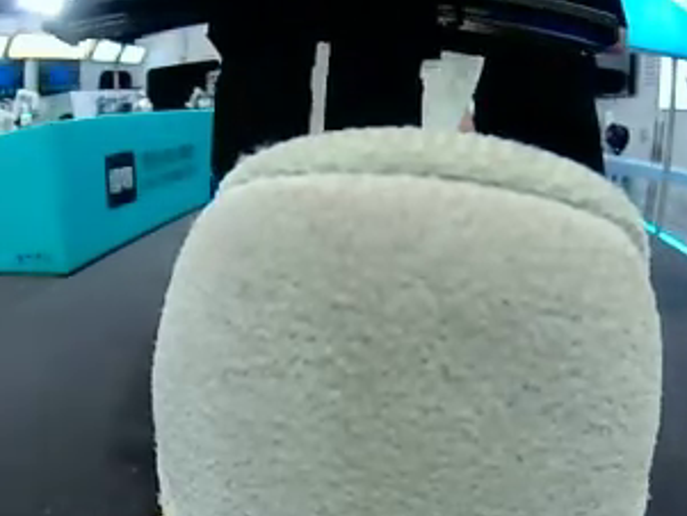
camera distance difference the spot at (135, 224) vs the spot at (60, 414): 306mm
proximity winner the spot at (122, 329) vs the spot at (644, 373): The spot at (644, 373)
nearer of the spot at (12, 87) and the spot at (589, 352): The spot at (589, 352)
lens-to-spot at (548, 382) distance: 42mm
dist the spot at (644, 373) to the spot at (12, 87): 6702mm
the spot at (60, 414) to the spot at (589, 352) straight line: 235mm
